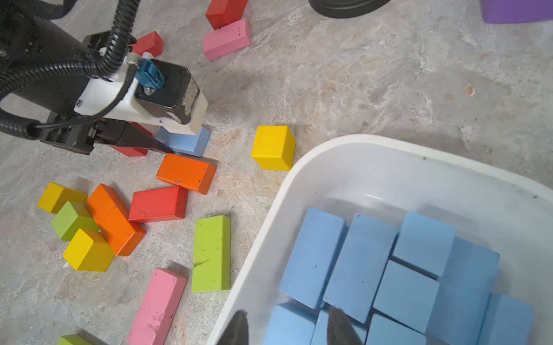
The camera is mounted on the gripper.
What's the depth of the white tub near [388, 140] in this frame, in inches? About 6.2 inches from the camera.
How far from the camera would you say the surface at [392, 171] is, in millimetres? It's roughly 178 millimetres from the lens.
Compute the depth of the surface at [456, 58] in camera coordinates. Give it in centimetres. Close to 22.7 centimetres.
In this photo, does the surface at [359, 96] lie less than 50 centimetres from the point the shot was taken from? Yes.
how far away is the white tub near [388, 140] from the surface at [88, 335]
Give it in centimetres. Around 33.0 centimetres.
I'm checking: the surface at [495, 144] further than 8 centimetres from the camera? Yes.
